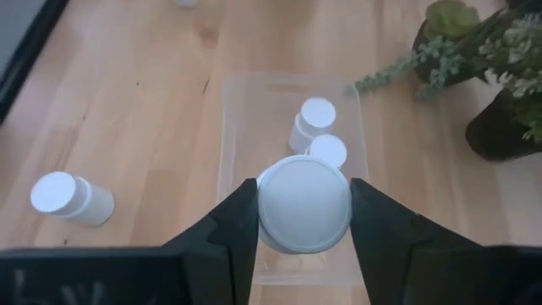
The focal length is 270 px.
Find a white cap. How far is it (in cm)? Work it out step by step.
Pixel: (303, 187)
Opposite edges: (303, 155), (306, 252)
Span in the image = √((306 - 303)² + (252 - 155)²) = 97 px
Physical span ≈ 3.3 cm
Distance = focal length × physical span / span in the image = 270 × 3.3 / 97 = 9.2 cm
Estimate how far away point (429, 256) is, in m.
0.053
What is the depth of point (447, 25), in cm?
32.7
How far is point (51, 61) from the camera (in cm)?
35.3
